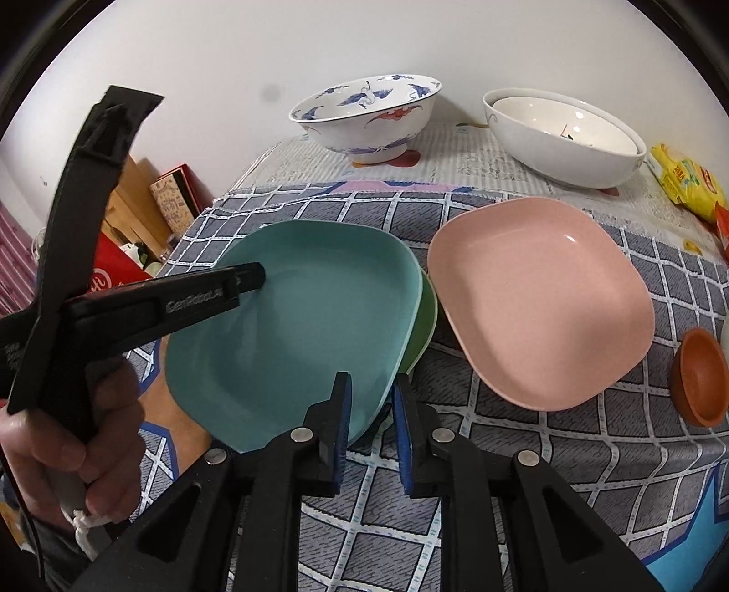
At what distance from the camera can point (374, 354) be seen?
147 mm

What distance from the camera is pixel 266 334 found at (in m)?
0.167

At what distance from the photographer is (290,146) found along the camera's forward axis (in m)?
0.388

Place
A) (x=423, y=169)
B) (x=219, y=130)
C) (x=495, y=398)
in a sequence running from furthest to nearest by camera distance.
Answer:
(x=219, y=130)
(x=423, y=169)
(x=495, y=398)

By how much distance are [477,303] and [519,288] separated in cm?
3.3

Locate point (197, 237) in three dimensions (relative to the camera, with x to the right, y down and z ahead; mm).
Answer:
(-218, -93, 299)

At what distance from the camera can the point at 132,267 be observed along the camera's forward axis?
1.645 ft

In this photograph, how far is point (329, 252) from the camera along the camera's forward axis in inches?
6.92

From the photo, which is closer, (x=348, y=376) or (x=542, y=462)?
(x=542, y=462)

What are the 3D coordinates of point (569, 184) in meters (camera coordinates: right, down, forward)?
(0.198, -0.126, 0.208)

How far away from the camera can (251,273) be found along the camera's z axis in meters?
0.168

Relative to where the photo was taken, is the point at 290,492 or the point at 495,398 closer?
the point at 290,492

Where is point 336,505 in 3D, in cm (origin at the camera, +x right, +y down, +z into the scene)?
(-1.8, 10.3, 12.2)

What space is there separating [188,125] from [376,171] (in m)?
0.486

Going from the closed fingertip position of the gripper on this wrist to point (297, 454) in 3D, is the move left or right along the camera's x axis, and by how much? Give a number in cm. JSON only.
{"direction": "left", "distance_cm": 2.1}

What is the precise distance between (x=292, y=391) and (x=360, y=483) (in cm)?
6.3

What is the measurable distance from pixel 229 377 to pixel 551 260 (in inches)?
9.03

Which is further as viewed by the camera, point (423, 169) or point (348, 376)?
point (423, 169)

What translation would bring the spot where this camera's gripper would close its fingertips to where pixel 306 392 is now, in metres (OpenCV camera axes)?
(-0.036, 0.009, 0.019)

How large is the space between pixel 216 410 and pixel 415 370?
11.8 cm

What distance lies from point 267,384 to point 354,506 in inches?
3.33

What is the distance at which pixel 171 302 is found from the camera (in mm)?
80

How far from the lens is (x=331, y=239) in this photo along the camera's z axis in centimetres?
17.3

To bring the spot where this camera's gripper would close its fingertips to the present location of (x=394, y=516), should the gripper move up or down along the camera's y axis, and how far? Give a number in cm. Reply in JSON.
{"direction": "down", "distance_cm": 7.0}

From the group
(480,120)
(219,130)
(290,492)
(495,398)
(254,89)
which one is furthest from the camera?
(219,130)

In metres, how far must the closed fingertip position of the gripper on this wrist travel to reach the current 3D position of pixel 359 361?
0.023

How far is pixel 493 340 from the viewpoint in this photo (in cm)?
15.2
